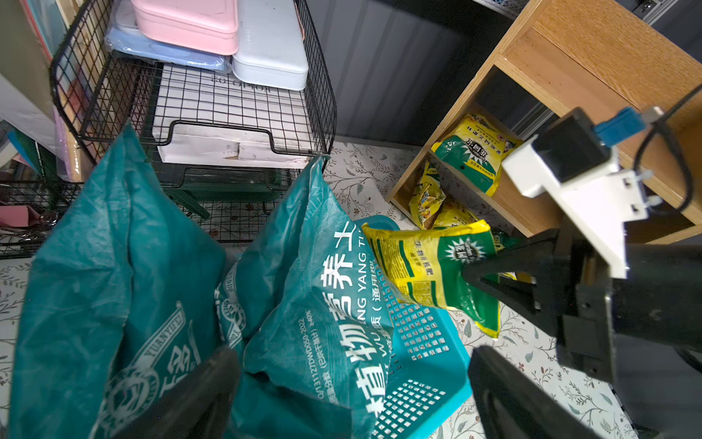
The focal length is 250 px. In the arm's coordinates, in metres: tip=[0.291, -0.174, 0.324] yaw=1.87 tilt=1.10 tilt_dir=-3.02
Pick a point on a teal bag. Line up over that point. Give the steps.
Teal bag: at (118, 325)
Spot straight below the gripper: (309, 375)
Error right in the picture ≈ -0.098 m
Error up in the picture ≈ 0.015 m
Picture right, in the arm's axes = (cos(yaw), sin(yaw)) = (cos(1.87), sin(1.87)) = (-0.295, 0.956)
Picture up, in the arm's axes = (-sin(yaw), cos(yaw)) = (-0.956, -0.295)
Move = error right × picture right + error up × picture up = -0.098 × (-0.295, 0.956) + 0.015 × (-0.956, -0.295) = (0.015, -0.098) m
Goal = tip + move = (0.291, -0.174) + (0.015, -0.098) = (0.306, -0.272) m
Distance to move = √(0.015² + (-0.098)²) = 0.099 m
Lined up already (within 0.02 m)? 0.099 ≥ 0.02, so no
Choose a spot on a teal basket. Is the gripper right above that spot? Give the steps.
Teal basket: at (427, 389)
Spot straight below the gripper: (309, 375)
Error right in the picture ≈ 0.194 m
Error up in the picture ≈ -0.001 m
Picture right, in the arm's axes = (cos(yaw), sin(yaw)) = (cos(1.87), sin(1.87)) = (-0.295, 0.956)
Picture up, in the arm's axes = (-sin(yaw), cos(yaw)) = (-0.956, -0.295)
Move = error right × picture right + error up × picture up = 0.194 × (-0.295, 0.956) + (-0.001) × (-0.956, -0.295) = (-0.056, 0.186) m
Goal = tip + move = (0.291, -0.174) + (-0.056, 0.186) = (0.235, 0.012) m
Distance to move = √((-0.056)² + 0.186²) = 0.194 m
Lined up (within 0.02 m)? 0.194 ≥ 0.02, so no
